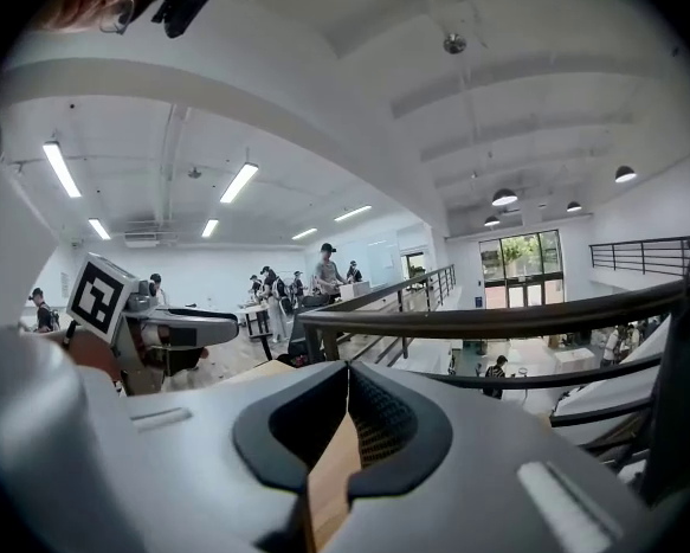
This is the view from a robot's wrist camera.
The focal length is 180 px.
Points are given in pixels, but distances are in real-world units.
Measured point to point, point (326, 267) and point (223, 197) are 2.24 m apart.
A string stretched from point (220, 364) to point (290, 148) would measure 4.31 m.
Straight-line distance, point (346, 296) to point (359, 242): 3.91 m.
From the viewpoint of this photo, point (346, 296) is 2.55 m away.
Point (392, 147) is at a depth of 2.17 m.
